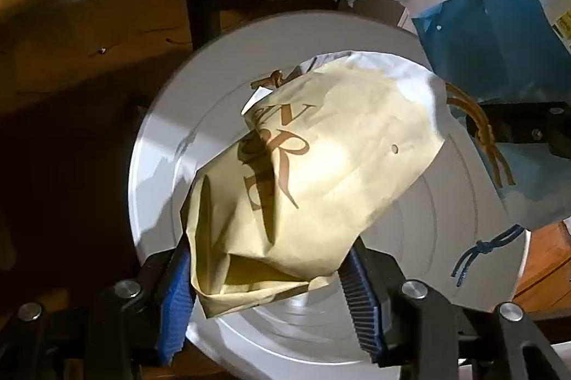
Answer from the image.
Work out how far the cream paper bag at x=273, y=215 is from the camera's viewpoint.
8.1 cm.
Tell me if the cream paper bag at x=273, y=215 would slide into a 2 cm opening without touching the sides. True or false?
False.
